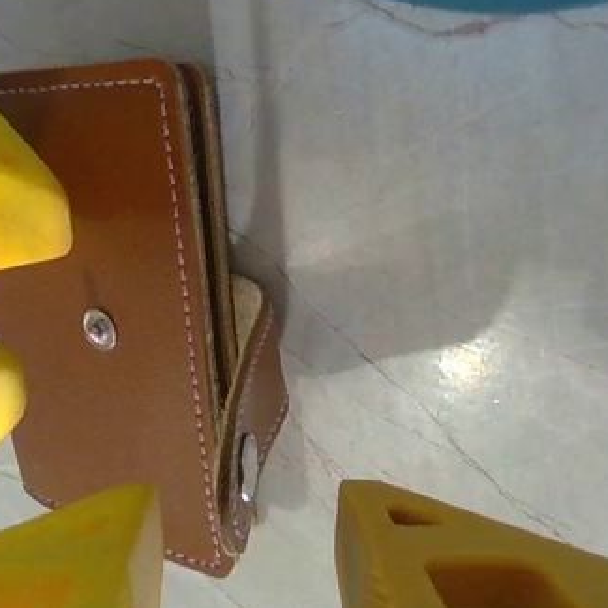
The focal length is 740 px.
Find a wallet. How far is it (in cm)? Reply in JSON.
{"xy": [145, 346], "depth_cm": 14.4}
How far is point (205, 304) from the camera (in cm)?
13.4
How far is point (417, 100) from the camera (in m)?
0.113
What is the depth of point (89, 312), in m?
0.150
